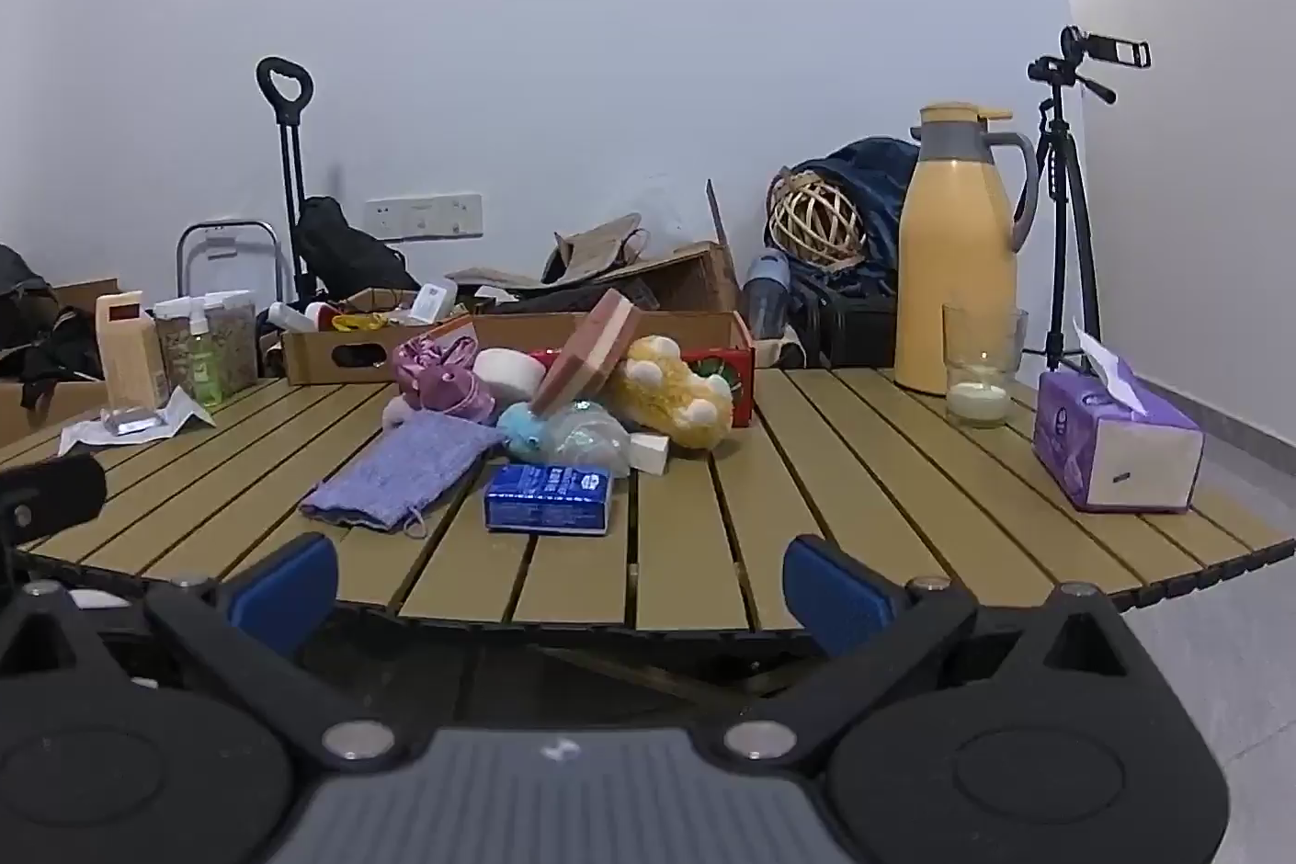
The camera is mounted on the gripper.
- What's bigger in reality, the blue tissue pack at (527, 496) or the purple knitted cloth at (425, 455)?
= purple knitted cloth
- When the purple tissue box at (1114, 460) is moved to the blue tissue pack at (527, 496), does it go right or left in the photo?
= left
- Left or right: which way does the purple knitted cloth at (425, 455) travel to reach the yellow plush toy at (654, 389) in this shot?
= right
- Judging by depth from the camera, is the yellow plush toy at (654, 389) farther or closer than the purple tissue box at (1114, 460)?
= farther
